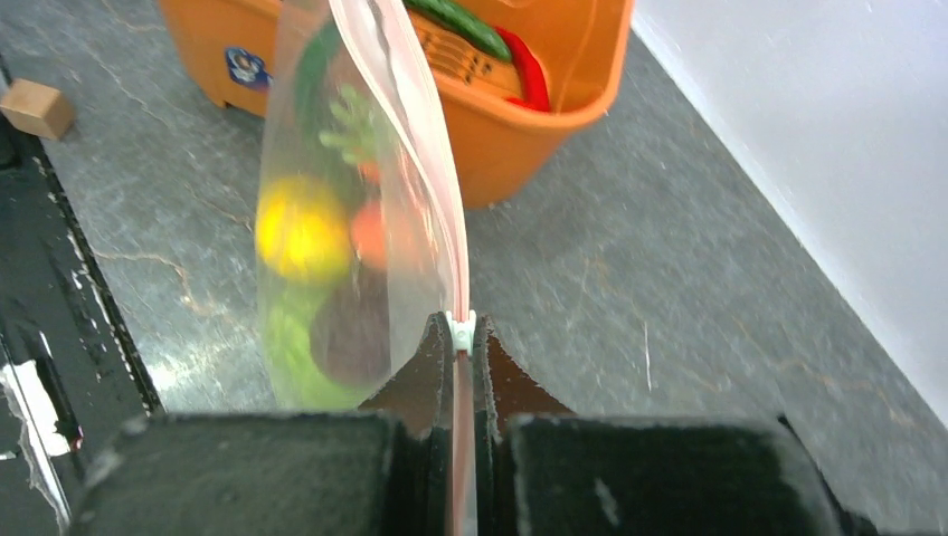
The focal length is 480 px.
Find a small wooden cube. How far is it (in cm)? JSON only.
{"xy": [37, 111], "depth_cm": 36.9}
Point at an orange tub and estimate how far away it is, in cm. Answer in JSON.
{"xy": [508, 136], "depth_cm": 35.6}
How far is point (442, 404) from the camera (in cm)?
8.2
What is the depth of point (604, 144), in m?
0.583
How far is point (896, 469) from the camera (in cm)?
52.7
